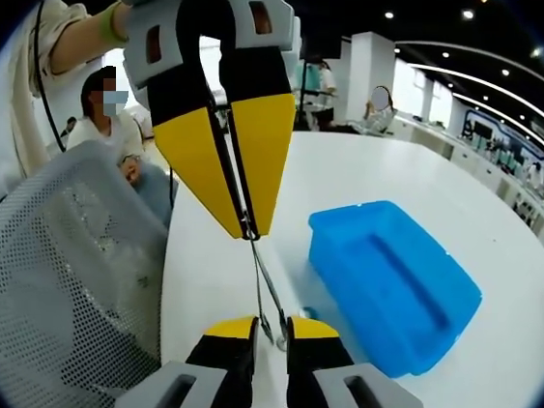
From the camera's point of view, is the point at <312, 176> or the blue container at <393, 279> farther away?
point at <312, 176>
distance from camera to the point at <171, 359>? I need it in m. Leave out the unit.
0.111
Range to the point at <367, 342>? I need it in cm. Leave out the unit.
12.1
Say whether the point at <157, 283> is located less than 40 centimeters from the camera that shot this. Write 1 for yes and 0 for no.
1
